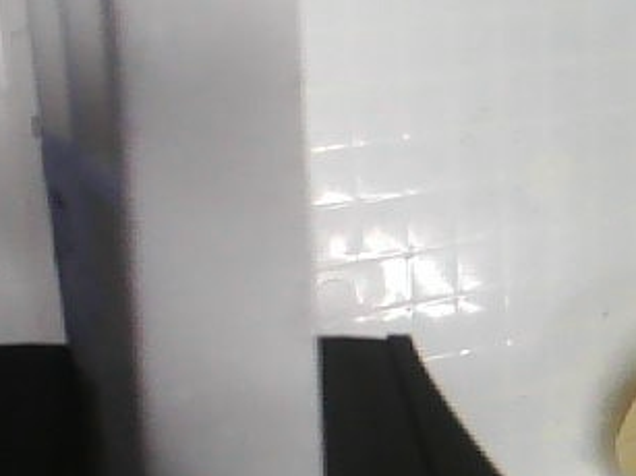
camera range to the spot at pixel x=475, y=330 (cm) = 34.9
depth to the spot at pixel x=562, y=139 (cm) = 34.8
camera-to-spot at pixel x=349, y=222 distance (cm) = 33.1
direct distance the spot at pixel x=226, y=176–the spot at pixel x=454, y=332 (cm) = 28.1
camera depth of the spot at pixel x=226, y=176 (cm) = 7.3
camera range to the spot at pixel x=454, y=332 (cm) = 34.7
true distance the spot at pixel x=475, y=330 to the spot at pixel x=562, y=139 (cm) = 7.0
